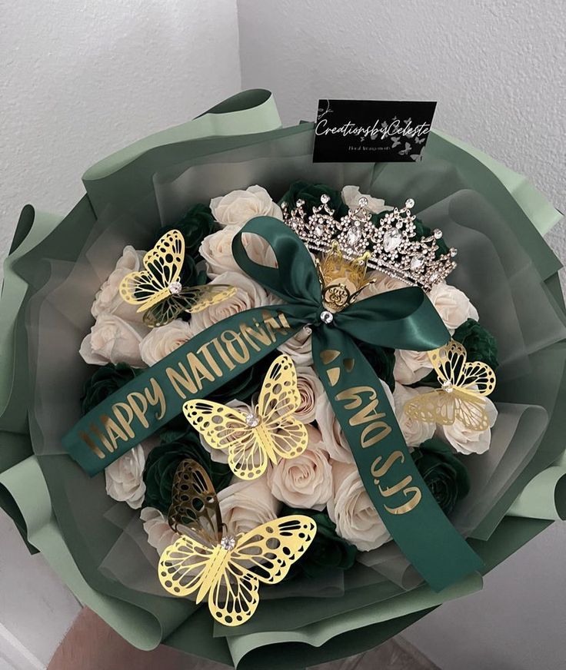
What gripper opening do I need for the ribbon tail @ (x=388, y=464)? Round it.
Looks like 4 centimeters.
How do the black business card and the ribbon tail @ (x=388, y=464) compare in size? Which is bigger?
The ribbon tail is bigger.
